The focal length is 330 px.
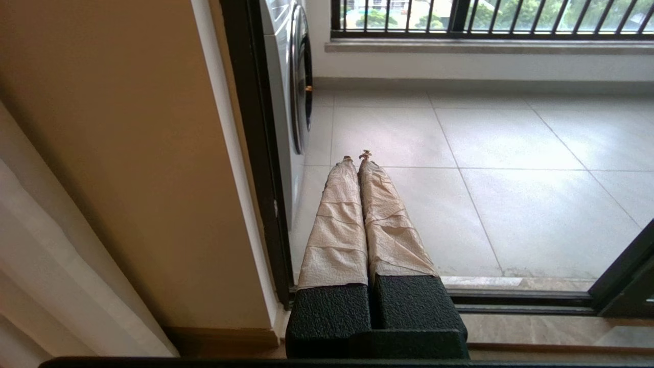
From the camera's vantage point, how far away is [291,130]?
0.907 m

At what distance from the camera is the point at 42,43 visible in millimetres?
353

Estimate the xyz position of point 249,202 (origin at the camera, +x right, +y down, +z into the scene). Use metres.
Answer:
(-0.139, 0.024, 0.575)

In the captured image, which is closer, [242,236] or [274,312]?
[242,236]

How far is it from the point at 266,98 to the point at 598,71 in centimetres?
219.5

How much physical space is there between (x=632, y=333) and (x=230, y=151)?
3.712 feet

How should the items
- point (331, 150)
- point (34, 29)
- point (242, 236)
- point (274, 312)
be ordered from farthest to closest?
1. point (331, 150)
2. point (274, 312)
3. point (242, 236)
4. point (34, 29)

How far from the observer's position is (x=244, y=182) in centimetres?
54.4

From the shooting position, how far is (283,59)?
29.83 inches

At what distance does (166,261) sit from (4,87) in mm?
338

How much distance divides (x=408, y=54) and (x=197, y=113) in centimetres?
170.8

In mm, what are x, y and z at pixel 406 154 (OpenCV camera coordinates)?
(363, -159, 1572)

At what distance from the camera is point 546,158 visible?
149.5cm

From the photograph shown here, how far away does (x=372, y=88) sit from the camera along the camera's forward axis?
1943mm

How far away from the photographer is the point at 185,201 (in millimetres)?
504

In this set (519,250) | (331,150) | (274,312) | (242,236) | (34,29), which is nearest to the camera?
(34,29)

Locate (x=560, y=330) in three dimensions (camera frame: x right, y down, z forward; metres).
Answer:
(0.633, 0.391, 0.906)

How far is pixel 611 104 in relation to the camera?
1784 mm

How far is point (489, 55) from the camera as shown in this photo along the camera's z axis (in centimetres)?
184.4

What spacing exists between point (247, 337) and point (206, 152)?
0.574 metres

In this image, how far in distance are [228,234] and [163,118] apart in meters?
0.221

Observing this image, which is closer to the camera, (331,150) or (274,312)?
(274,312)

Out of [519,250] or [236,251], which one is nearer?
[236,251]
